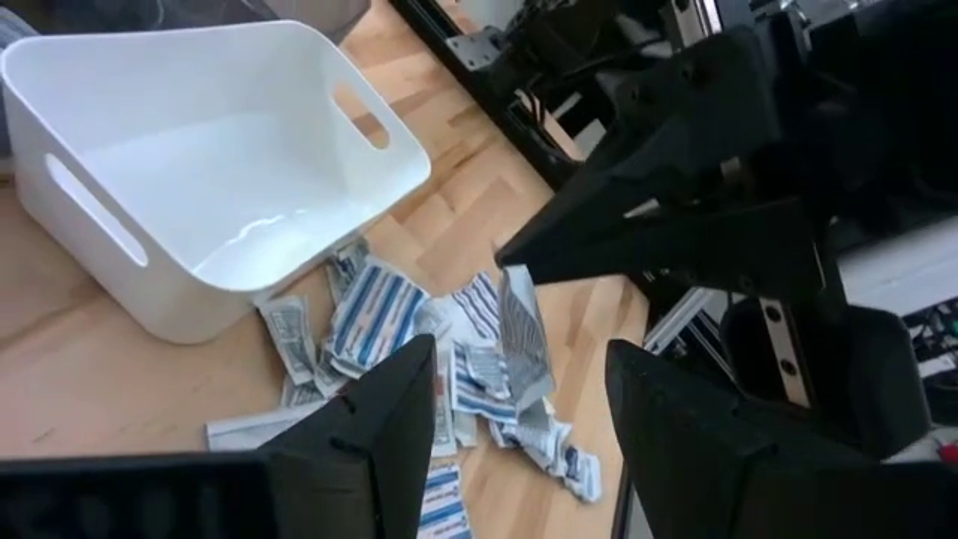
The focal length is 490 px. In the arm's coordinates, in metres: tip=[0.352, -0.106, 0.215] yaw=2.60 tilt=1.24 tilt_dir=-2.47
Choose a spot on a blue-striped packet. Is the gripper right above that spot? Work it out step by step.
Blue-striped packet: at (370, 331)
Going straight down, the gripper lands at: (191, 526)
Gap right in the image ≈ 0.057 m
Gap up in the image ≈ 0.124 m
Image right, in the arm's axes = (cos(yaw), sin(yaw)) = (cos(2.60), sin(2.60)) = (-0.857, 0.516)
Image up, in the arm's axes = (-sin(yaw), cos(yaw)) = (-0.516, -0.857)
Move = gap right × image right + gap up × image up = 0.057 × (-0.857, 0.516) + 0.124 × (-0.516, -0.857) = (-0.113, -0.077) m
Target = tip + move = (0.352, -0.106) + (-0.113, -0.077) = (0.239, -0.183) m
Length of the move = √((-0.113)² + (-0.077)²) = 0.137 m
Lined up (within 0.02 m)? 0.137 ≥ 0.02, so no
